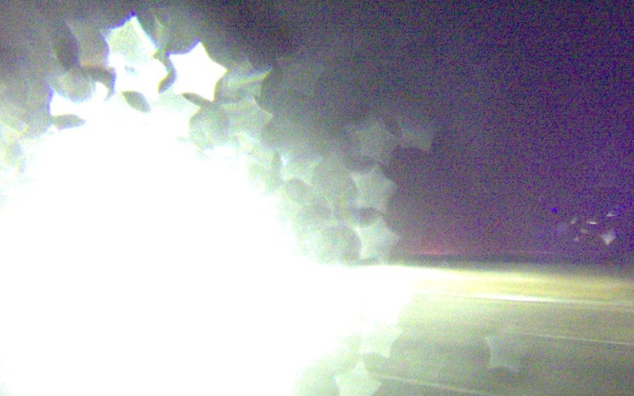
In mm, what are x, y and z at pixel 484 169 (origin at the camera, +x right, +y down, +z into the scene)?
(15078, -2504, 59619)

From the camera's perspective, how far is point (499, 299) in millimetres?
15792

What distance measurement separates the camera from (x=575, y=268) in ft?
48.3

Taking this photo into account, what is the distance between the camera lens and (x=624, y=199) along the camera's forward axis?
4958 cm

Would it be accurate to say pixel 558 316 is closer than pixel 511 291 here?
Yes

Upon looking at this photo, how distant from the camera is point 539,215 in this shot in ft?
189

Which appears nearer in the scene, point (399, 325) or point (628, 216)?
point (399, 325)

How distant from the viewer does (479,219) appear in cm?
5021

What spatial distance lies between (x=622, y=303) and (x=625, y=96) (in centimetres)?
4292

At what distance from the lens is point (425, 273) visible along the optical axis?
18.0 metres

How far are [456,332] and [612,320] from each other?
2929mm

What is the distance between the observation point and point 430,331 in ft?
35.3

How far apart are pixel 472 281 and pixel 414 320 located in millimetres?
5018

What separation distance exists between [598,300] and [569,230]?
147 feet

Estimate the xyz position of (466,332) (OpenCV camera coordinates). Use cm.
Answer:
(237, 205, 1041)

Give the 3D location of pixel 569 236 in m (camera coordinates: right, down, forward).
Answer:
(21.61, 3.17, 55.86)

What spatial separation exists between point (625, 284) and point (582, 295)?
39.1 inches

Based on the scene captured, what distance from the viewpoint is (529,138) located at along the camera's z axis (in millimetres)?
63830

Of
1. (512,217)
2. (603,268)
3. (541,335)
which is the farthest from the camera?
(512,217)

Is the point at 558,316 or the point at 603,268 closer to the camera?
the point at 558,316

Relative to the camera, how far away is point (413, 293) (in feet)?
59.3

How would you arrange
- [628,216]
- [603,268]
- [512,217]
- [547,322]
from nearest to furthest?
1. [547,322]
2. [603,268]
3. [628,216]
4. [512,217]

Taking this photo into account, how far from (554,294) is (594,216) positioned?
42.3 metres
